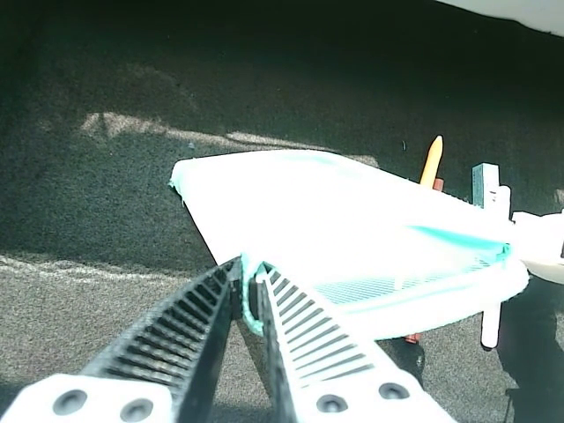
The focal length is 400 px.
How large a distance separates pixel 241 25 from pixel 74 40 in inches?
4.50

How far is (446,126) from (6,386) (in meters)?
0.34

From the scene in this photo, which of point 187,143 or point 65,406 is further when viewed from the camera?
point 187,143

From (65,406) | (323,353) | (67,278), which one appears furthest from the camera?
(67,278)

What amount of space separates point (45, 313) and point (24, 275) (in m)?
0.03

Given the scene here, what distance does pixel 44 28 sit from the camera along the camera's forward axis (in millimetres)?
269

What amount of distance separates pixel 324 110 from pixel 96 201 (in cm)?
16.8

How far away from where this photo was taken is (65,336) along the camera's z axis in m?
0.25

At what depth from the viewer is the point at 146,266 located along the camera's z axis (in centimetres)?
26.3

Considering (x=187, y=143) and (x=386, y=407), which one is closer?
(x=386, y=407)

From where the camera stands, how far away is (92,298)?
0.26m

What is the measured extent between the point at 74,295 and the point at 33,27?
0.18m

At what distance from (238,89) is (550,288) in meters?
0.28

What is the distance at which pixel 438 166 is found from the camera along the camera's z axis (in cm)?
29.4

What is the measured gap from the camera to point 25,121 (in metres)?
0.26

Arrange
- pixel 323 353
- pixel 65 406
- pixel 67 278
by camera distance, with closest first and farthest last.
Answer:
pixel 65 406 → pixel 323 353 → pixel 67 278

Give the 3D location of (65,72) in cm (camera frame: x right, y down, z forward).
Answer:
(-14.5, -10.1, 26.8)

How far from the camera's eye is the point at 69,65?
0.27 m

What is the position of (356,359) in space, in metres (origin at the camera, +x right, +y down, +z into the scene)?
(0.017, 0.031, 0.092)

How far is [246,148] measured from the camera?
0.28 metres

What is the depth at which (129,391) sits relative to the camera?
0.07m

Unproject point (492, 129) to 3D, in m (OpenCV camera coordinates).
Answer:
(0.159, -0.070, 0.302)

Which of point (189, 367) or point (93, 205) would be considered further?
point (93, 205)
